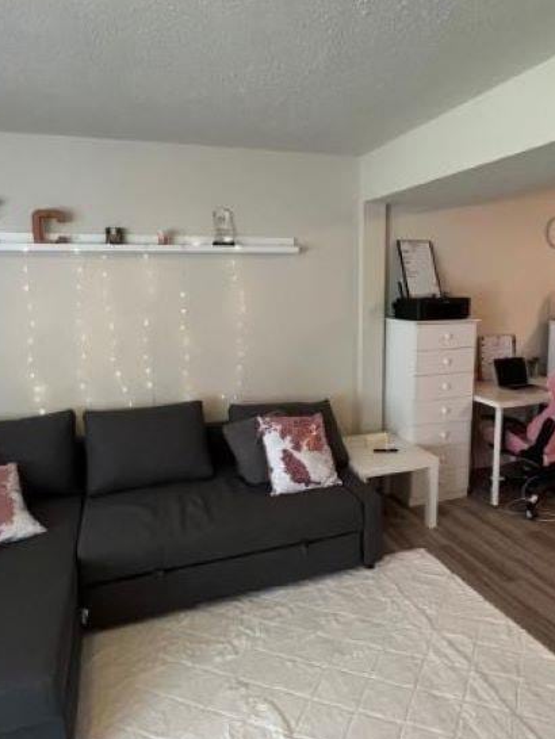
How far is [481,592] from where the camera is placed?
2.41m

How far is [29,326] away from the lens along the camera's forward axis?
106 inches

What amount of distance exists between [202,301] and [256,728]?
2.16 m

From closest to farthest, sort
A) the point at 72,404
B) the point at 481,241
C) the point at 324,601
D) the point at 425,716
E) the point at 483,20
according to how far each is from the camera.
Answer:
the point at 483,20 < the point at 425,716 < the point at 324,601 < the point at 72,404 < the point at 481,241

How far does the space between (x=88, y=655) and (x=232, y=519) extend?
0.80 metres

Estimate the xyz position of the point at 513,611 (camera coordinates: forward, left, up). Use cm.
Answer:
(229, -109, -111)

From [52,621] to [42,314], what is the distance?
5.59ft

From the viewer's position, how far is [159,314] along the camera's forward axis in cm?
291

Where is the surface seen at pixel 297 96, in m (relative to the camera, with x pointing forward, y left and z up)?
(2.07, -0.08, 1.23)

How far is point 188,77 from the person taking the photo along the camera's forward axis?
6.09 feet

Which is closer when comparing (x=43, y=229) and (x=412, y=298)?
(x=43, y=229)

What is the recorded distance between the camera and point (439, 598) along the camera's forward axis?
235cm

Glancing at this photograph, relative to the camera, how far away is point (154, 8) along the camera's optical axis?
136cm

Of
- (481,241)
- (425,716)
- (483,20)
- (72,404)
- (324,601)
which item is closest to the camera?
(483,20)

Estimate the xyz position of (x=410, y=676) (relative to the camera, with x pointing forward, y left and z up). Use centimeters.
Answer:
(192, -51, -118)

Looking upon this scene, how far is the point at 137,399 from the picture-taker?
2.97 m

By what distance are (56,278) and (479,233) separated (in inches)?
119

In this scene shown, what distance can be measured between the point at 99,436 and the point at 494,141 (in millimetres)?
2423

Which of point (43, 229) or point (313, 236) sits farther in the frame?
point (313, 236)

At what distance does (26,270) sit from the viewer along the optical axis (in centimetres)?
265

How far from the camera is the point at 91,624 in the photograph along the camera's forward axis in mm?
2139

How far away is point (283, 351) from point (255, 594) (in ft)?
4.94

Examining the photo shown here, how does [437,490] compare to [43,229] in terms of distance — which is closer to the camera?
[43,229]
